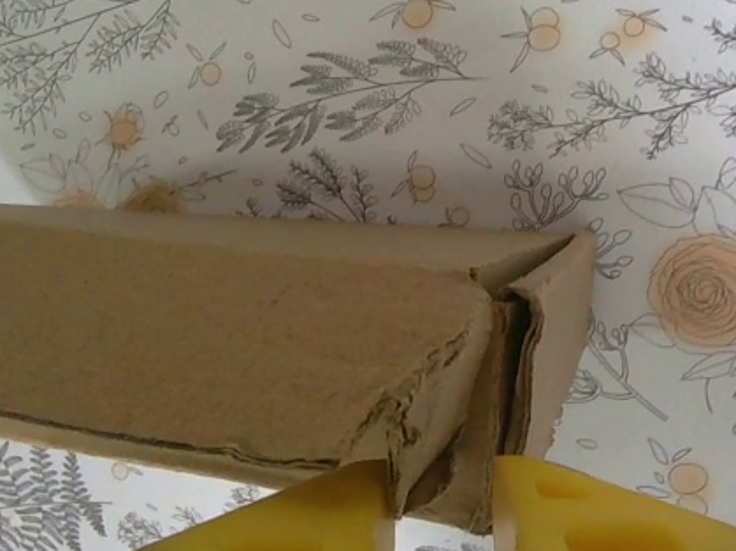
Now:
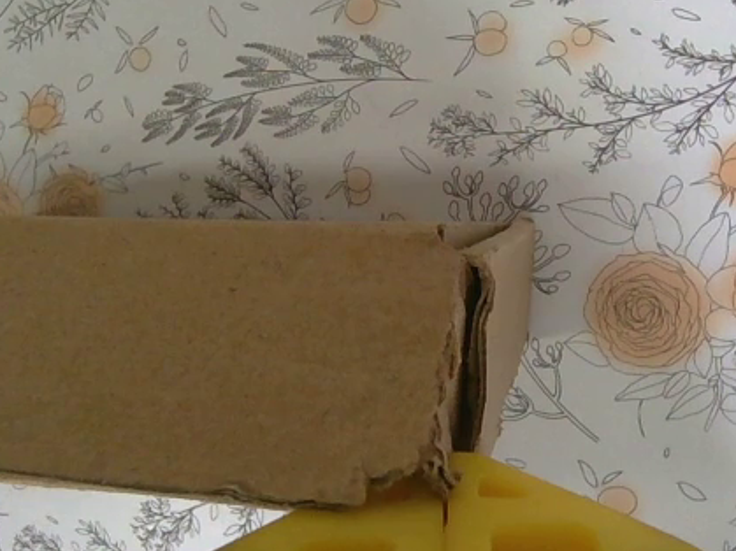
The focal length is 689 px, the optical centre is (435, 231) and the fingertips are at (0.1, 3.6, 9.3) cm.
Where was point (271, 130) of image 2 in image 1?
[337, 134]
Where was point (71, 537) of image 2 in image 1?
[169, 523]
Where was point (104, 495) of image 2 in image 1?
[195, 480]
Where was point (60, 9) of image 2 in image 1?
[135, 32]
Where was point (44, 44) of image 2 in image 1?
[122, 65]
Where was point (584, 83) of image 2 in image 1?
[637, 72]
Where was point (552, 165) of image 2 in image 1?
[610, 154]
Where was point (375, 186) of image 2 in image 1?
[438, 183]
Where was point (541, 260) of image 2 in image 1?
[603, 247]
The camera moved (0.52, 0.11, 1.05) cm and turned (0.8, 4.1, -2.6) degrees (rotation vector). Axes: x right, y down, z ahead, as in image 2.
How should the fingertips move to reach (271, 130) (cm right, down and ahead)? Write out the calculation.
In image 1: (337, 134)
Lens distortion: small
Without the rotation = (337, 134) rotated by (-0.8, -4.1, 2.6) degrees = (291, 137)
Shift in x = 291 - 271 = 20 px
Pixels from centre = 291 - 435 = -144 px
Depth = (focal length * move right - pixels from centre * move ahead) / shift = (689 * 0.52 - (-144) * 1.05) / 20 = (358.28 - (-151.2)) / 20 = 509.48 / 20 = 25.5 cm
Right of the camera = (x - centre x) * depth / focal length = (271 - 435) * 25.5 / 689 = -6.1 cm
Down from the camera = (y - centre y) * depth / focal length = (130 - 231) * 25.5 / 689 = -3.7 cm
From the fingertips = (right, down, depth) - fingertips = (-6.1, -3.7, 25.5) - (0.1, 3.6, 9.3) = (-6.2, -7.3, 16.2) cm
Between the fingers? no
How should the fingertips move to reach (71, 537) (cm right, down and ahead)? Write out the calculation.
In image 1: (169, 523)
Lens distortion: too large to triangulate
Depth: about 27.5 cm
Right of the camera: about -14.8 cm
Down from the camera: about 12.4 cm
From the fingertips = (right, down, depth) - fingertips = (-14.8, 12.4, 27.5) - (0.1, 3.6, 9.3) = (-14.9, 8.8, 18.2) cm
Between the fingers? no
